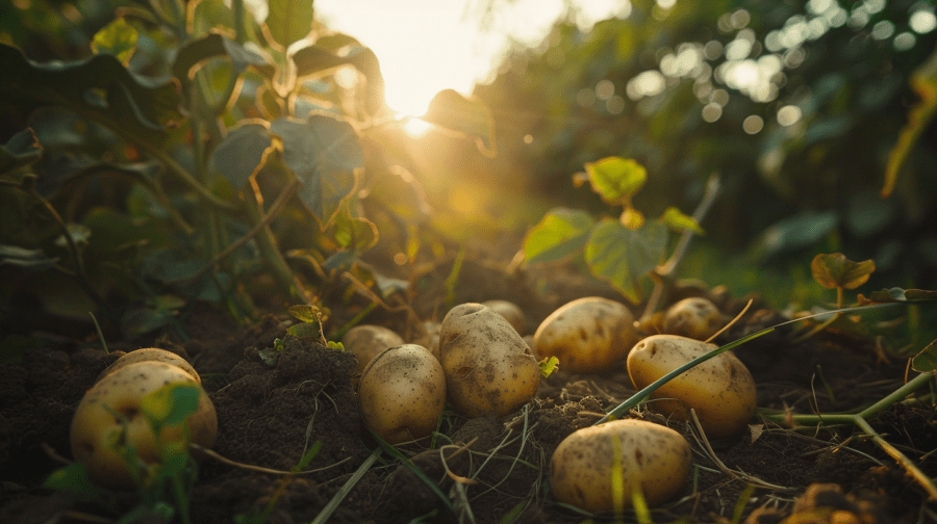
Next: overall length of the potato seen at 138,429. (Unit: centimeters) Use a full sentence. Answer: Along its longest axis, the potato seen at 138,429 measures 8.0 centimetres.
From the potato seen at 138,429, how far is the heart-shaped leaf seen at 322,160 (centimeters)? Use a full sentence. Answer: A straight line from the potato seen at 138,429 to the heart-shaped leaf seen at 322,160 would be 22.4 centimetres long.
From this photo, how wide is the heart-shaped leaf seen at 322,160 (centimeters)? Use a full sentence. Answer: The heart-shaped leaf seen at 322,160 is approximately 7.7 centimetres in width.
